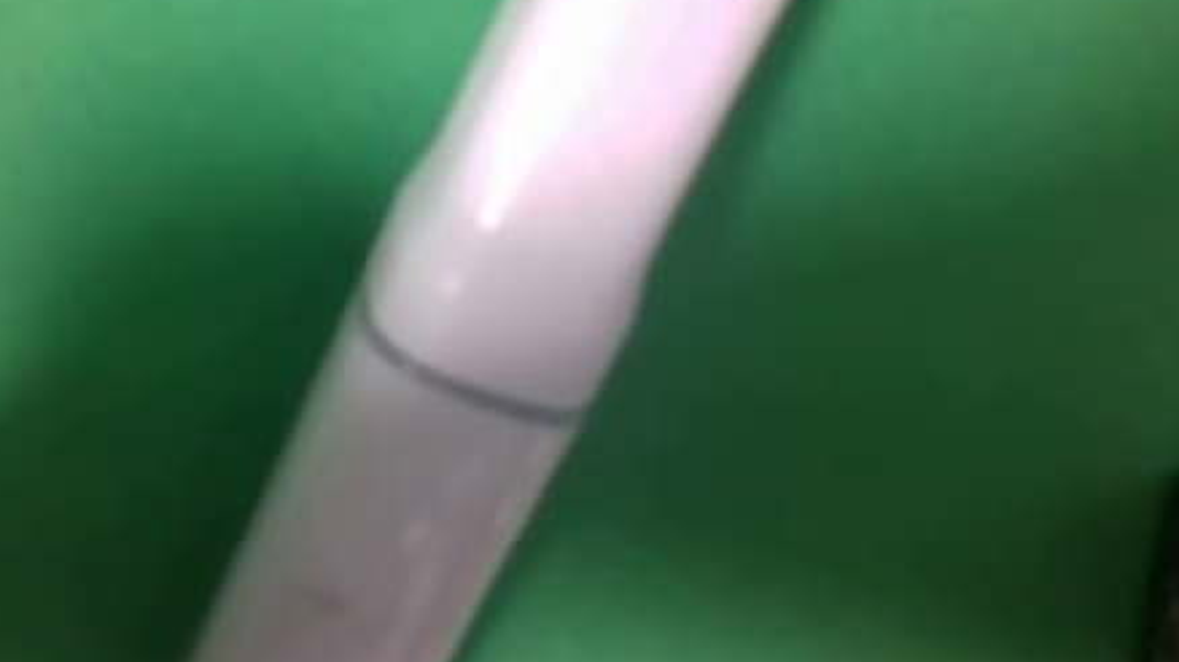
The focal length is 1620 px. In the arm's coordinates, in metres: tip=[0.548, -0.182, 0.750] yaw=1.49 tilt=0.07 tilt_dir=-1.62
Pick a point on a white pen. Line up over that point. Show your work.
White pen: at (485, 329)
Spot straight below the gripper: (509, 580)
Error right in the picture: about -0.001 m
Error up in the picture: about 0.028 m
Picture right, in the arm's axes = (cos(yaw), sin(yaw)) = (cos(1.49), sin(1.49)) = (0.081, 0.997)
Picture up, in the arm's axes = (-sin(yaw), cos(yaw)) = (-0.997, 0.081)
Move = error right * picture right + error up * picture up = -0.001 * (0.081, 0.997) + 0.028 * (-0.997, 0.081) = (-0.028, 0.001) m
Target = tip + move = (0.548, -0.182) + (-0.028, 0.001) = (0.520, -0.181) m
Distance to move = sqrt((-0.028)^2 + 0.001^2) = 0.028 m
Lined up already (within 0.02 m)? 0.028 >= 0.02, so no
